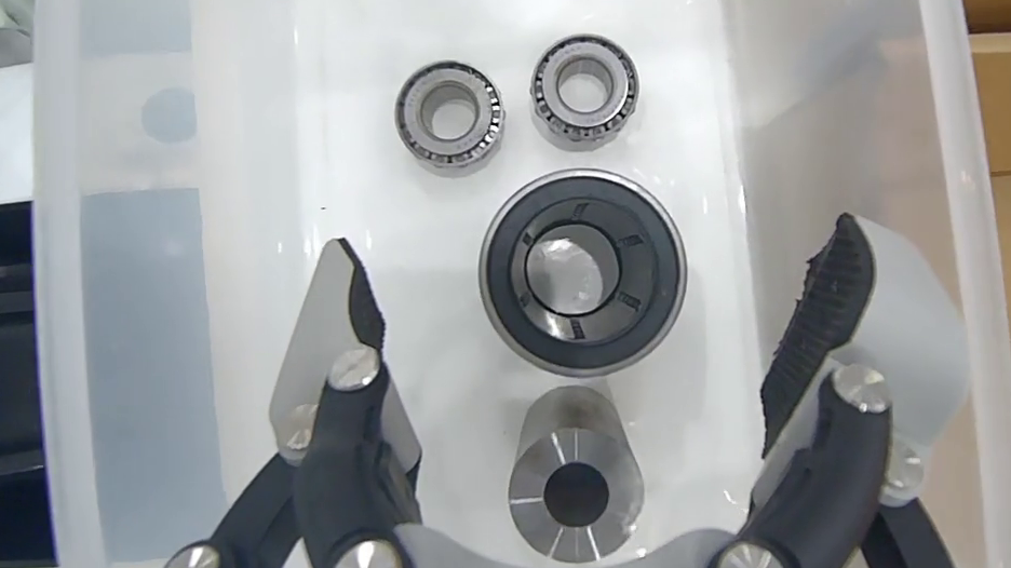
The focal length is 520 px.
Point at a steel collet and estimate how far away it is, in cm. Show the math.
Pixel: (576, 486)
Edges: (511, 474), (641, 474)
Size in the image = 641 - 511 = 130 px
Physical size: about 3.6 cm
Distance from the camera = focal length * physical size / size in the image = 520 * 3.6 / 130 = 14.4 cm
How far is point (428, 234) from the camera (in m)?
0.194
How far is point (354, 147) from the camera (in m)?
0.196
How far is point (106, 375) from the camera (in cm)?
10.4
